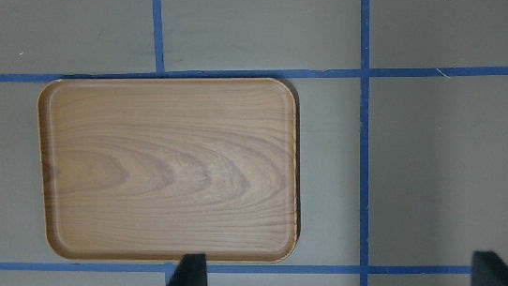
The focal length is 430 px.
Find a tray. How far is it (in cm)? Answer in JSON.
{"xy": [163, 169], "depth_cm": 53.2}
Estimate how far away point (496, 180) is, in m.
0.516
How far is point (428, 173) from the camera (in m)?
0.519
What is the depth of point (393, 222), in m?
0.527
